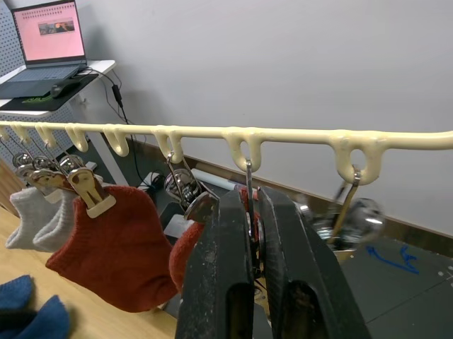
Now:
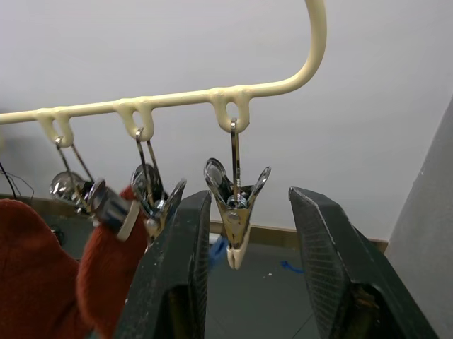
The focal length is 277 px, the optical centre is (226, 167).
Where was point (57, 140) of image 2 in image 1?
moved
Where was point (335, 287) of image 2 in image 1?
on the gripper
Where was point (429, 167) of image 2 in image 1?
out of view
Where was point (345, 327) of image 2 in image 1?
on the gripper
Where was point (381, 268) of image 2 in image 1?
on the gripper
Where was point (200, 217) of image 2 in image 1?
on the gripper
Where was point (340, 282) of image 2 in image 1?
on the gripper
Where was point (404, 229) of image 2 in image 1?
out of view
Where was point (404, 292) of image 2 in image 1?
on the gripper
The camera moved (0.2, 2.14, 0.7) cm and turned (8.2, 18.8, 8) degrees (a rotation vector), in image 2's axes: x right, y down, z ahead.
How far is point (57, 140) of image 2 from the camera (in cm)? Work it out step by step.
Match in image 1: it moved, so can't triangulate
Depth: about 18.7 cm
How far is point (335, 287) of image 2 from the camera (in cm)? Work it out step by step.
Match in image 1: it moves with the camera, so can't triangulate
Depth: about 6.7 cm
